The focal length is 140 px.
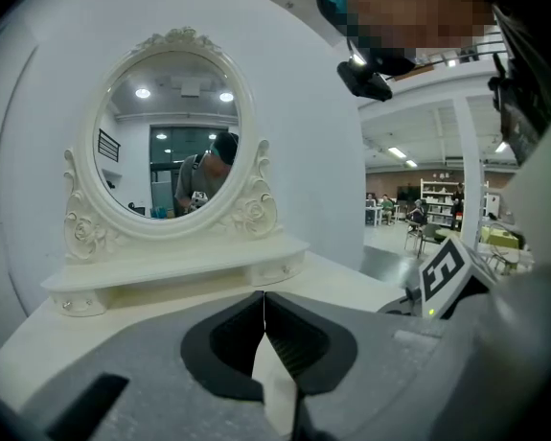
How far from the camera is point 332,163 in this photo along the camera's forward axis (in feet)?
1.741

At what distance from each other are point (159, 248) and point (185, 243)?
6.4 cm

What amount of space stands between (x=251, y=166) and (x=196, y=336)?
356mm

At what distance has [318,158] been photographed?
1.635 feet

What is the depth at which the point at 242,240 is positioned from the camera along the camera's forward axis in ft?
1.216

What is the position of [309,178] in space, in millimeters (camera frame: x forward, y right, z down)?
(495, 119, -147)

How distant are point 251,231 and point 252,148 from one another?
0.218 m

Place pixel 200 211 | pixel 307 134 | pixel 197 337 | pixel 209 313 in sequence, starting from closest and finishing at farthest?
pixel 197 337
pixel 209 313
pixel 200 211
pixel 307 134

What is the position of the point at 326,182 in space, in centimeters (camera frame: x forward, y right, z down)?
(53.3, 19.5, -14.5)

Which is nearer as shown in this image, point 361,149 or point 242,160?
point 242,160

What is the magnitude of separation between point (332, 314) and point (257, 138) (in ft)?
1.284

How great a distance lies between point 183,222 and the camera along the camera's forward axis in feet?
0.959

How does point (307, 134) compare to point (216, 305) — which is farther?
point (307, 134)

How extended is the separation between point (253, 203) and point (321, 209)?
290 mm

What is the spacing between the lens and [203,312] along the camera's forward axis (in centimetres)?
6.8

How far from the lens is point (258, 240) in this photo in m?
0.391

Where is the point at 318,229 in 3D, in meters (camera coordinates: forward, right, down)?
(0.554, 0.168, 0.035)

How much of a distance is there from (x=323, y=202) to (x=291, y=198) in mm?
147

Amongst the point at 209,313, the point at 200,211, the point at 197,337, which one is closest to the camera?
the point at 197,337

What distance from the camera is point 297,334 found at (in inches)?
2.66

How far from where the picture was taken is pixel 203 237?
12.63 inches

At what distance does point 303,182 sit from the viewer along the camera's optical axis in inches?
19.14

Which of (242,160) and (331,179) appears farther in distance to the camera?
(331,179)
